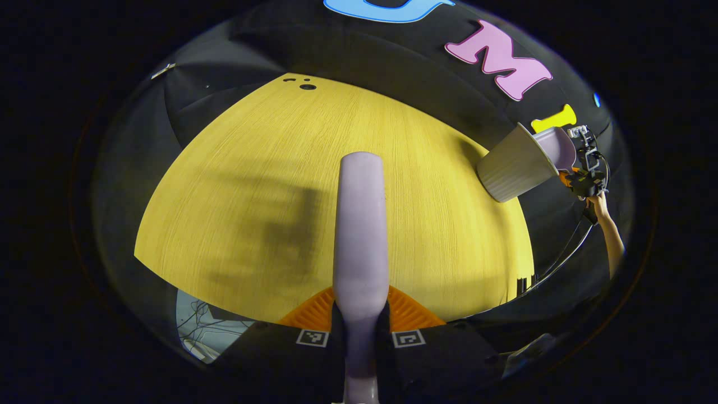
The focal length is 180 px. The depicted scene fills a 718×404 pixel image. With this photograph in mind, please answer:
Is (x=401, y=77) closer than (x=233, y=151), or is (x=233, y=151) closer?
(x=233, y=151)

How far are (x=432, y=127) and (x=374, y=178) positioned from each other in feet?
1.745

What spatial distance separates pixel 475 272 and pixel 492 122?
0.625 metres

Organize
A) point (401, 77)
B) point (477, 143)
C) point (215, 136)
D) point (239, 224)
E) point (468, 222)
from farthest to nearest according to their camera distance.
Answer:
point (477, 143) → point (401, 77) → point (468, 222) → point (215, 136) → point (239, 224)

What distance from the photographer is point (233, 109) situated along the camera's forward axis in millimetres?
280

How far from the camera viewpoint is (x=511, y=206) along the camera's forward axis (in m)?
0.508

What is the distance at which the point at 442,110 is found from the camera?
1.746 feet

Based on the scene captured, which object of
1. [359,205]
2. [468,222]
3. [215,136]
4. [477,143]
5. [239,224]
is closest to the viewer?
[359,205]

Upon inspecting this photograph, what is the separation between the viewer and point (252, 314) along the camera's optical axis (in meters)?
0.147

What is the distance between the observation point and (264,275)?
178mm

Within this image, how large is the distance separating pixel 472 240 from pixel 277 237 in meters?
0.378

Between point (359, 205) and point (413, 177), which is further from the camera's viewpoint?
point (413, 177)

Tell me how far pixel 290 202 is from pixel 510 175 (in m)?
0.571

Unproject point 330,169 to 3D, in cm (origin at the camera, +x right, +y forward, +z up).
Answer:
(-4.6, 28.6, 6.7)

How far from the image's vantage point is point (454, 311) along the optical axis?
237 mm

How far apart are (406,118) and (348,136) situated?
0.849ft

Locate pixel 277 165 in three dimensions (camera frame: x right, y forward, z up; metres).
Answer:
(-0.127, 0.256, 0.072)

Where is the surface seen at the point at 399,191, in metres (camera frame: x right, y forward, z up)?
(0.074, 0.318, 0.030)

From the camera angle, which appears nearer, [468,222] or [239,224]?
[239,224]

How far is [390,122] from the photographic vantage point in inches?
16.95

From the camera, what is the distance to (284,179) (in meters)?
0.248

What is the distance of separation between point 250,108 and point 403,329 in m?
0.483

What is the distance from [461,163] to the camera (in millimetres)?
472
